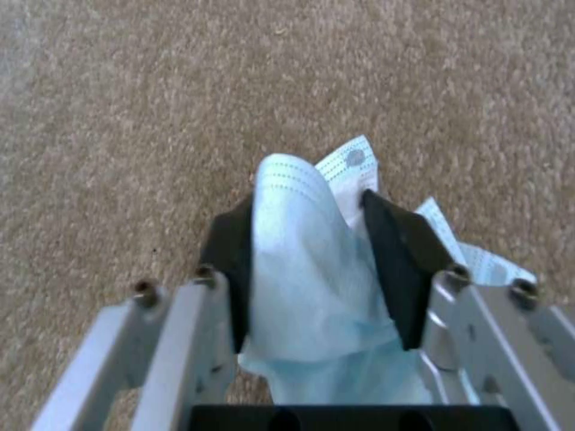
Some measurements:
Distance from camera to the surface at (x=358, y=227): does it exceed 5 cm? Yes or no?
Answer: yes
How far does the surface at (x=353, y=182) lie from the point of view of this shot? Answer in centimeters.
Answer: 13.3 cm
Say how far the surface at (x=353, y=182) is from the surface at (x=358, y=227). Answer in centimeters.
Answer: 1.8 cm
